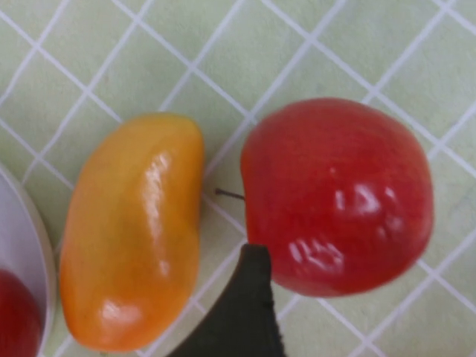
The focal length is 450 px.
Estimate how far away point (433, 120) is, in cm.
21.3
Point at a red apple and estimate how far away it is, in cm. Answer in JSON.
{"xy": [336, 175], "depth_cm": 15.7}
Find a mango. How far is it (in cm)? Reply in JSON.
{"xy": [129, 260], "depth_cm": 20.4}
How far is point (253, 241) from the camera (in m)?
0.175
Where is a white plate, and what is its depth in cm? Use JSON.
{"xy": [25, 248], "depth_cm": 25.7}
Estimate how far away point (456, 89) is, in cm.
21.0
